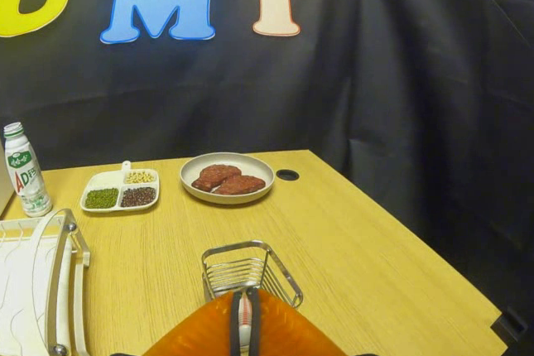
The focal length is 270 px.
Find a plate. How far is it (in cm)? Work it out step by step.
Position in the image: (255, 169)
Edge pixels: (180, 178), (274, 178)
Size in the image = 274 - 180 = 94 px
Actual size ~ 20.8 cm
Distance = focal length * actual size / size in the image = 270 * 20.8 / 94 = 59.7 cm
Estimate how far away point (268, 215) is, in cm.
50.3
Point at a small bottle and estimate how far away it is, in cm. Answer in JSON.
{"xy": [23, 166], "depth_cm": 34.2}
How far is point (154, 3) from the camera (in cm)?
58.7
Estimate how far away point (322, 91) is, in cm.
91.2
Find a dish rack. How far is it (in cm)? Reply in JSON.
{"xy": [247, 268], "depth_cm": 36.1}
